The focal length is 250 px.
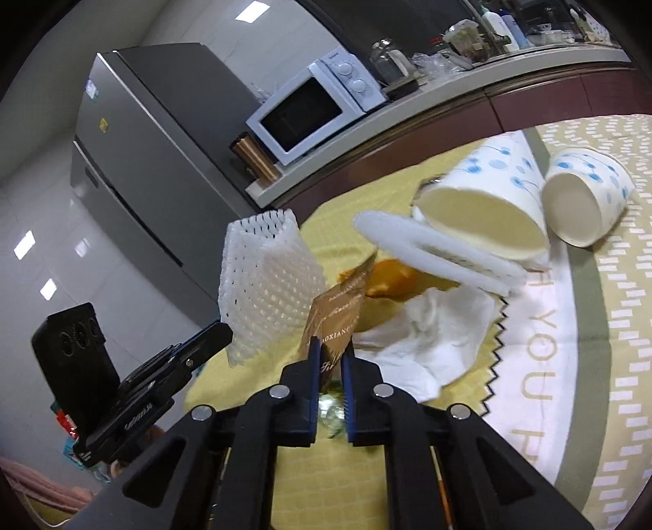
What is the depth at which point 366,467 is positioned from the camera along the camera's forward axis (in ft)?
0.325

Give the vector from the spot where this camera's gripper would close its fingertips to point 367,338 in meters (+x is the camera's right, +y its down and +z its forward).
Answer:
(0.023, 0.000, 0.026)

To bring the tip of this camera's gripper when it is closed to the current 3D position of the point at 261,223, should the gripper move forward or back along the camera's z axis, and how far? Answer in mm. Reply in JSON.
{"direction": "forward", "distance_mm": 28}

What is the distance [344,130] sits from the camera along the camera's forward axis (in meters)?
0.719

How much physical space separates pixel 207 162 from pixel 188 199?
142 mm

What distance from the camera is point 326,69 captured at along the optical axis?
0.568 meters

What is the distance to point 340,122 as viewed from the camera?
27.31 inches

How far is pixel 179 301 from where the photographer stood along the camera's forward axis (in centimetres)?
124.1

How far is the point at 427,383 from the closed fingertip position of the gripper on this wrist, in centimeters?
5.3

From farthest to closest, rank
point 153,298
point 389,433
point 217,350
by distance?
point 153,298
point 217,350
point 389,433

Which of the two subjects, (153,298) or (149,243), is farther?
(153,298)

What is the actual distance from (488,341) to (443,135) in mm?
576

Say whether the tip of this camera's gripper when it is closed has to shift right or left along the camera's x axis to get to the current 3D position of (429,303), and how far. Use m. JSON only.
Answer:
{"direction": "right", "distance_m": 0.056}

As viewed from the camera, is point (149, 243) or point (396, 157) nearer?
point (396, 157)

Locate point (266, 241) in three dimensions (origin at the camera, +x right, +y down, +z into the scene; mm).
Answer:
(-40, -26, 157)

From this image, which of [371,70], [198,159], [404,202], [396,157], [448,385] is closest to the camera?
[448,385]

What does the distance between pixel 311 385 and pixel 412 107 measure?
62.2 centimetres

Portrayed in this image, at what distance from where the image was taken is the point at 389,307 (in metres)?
0.170

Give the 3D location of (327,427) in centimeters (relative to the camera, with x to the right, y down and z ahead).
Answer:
(-0.1, 8.6, 12.9)

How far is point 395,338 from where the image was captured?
0.143m

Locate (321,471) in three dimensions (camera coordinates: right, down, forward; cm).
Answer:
(-0.4, 10.5, 11.0)

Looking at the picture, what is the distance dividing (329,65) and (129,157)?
77.8cm

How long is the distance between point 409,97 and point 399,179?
403 millimetres

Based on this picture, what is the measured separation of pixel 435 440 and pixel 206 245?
37.20 inches

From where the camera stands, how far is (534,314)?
0.098m

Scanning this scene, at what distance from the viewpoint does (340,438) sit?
4.75 inches
